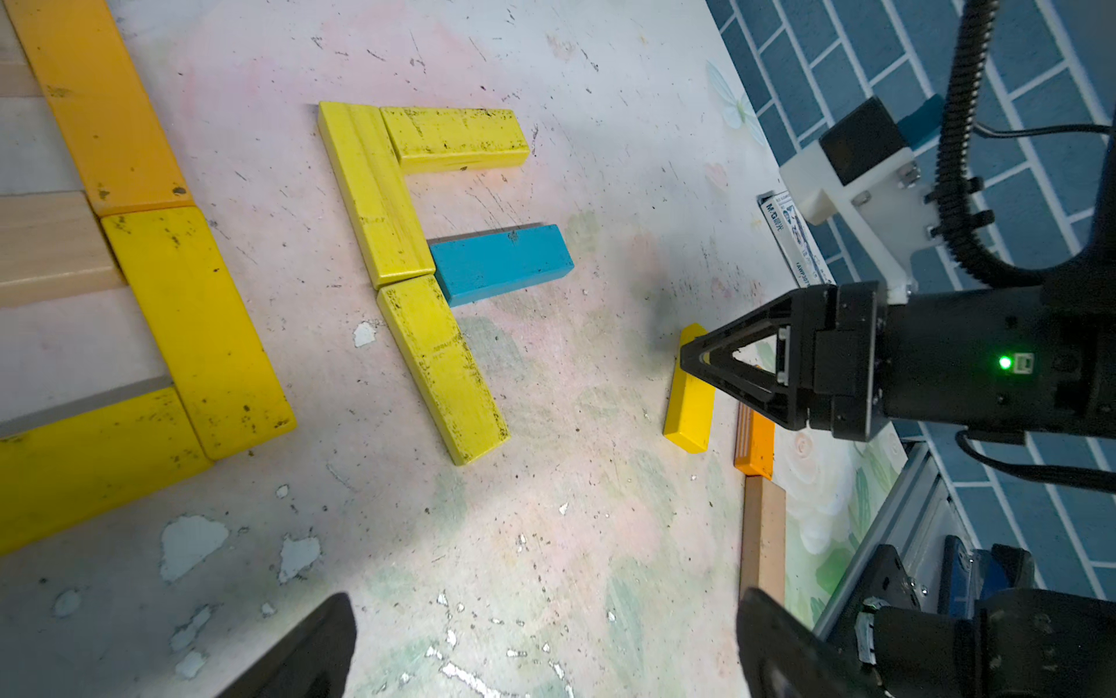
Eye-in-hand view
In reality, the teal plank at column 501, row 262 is 35 millimetres wide.
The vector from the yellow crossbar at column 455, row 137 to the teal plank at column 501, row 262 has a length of 75 millimetres.
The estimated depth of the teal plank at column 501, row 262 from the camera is 223 millimetres.
